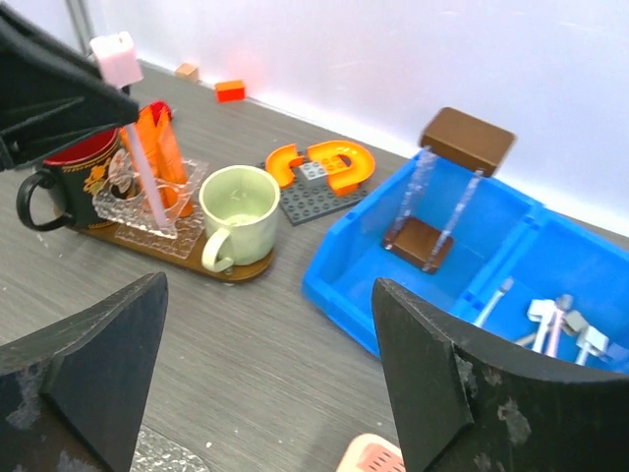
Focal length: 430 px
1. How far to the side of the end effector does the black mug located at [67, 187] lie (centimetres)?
Left 23.2 cm.
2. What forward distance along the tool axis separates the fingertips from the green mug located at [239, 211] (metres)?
0.289 m.
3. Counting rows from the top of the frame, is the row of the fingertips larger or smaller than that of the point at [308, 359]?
Smaller.
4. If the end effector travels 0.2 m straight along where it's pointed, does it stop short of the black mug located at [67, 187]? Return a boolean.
True
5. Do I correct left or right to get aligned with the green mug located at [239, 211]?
Left.
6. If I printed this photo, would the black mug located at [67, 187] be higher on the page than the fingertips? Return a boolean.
True.
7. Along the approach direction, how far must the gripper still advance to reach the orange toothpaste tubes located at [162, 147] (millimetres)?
273 mm.
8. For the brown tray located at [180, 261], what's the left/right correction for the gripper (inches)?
Left 4.4 in.
